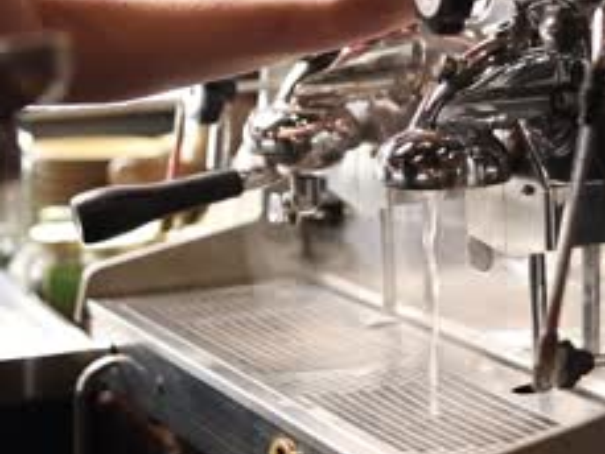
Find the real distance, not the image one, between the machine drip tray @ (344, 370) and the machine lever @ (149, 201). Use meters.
Around 0.199 meters.
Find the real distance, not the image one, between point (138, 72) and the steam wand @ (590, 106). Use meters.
Around 0.511 meters.
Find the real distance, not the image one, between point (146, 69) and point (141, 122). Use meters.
Around 0.866 meters.
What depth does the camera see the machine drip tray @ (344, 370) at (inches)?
Roughly 86.9 inches.
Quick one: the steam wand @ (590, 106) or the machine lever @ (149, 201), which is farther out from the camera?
The machine lever is further away.
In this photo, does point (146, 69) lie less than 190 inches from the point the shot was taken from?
yes
